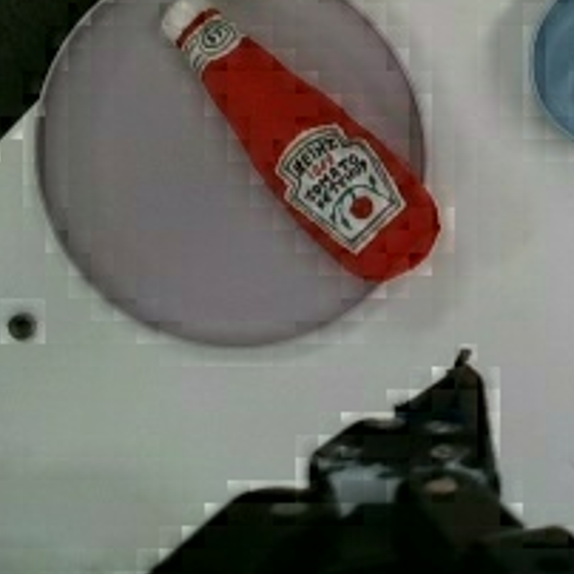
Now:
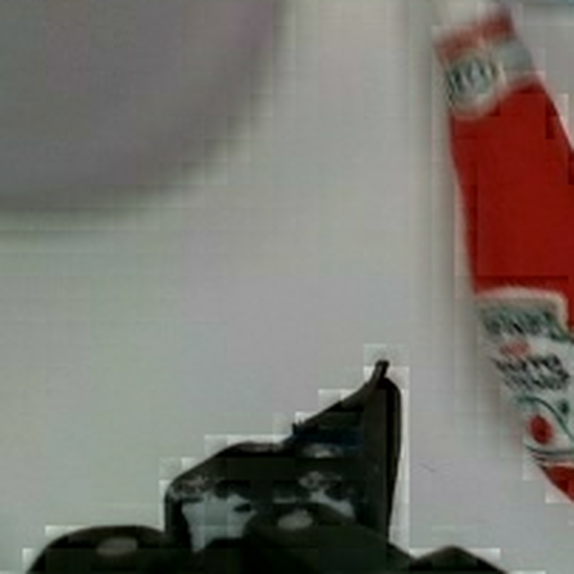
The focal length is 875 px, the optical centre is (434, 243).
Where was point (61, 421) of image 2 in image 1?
[86, 327]
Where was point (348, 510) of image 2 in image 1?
on the gripper
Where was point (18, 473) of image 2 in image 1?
[65, 366]
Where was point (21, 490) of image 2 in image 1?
[70, 376]
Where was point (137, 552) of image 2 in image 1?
on the gripper
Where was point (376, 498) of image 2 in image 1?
on the gripper
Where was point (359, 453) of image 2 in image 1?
on the gripper
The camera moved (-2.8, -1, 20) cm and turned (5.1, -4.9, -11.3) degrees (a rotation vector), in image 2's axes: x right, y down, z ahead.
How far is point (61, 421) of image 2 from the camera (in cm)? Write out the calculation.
Match in image 1: (86, 327)
Lens distortion: small
Corrected for the turn = (86, 327) rotated by (-5.1, 4.9, 11.3) degrees = (150, 341)
Disparity in x = 150 - 61 = 89 px
Pixels from centre = 150 - 434 = -284 px
Depth = (focal length · move right - pixels from centre · move ahead) / disparity = (875 · (-2.8) - (-284) · 20) / 89 = (-2450 - (-5680)) / 89 = 3230 / 89 = 36.3 cm
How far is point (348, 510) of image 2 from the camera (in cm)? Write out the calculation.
Match in image 1: it moves with the camera, so can't triangulate
Depth by eye ≈ 10.5 cm
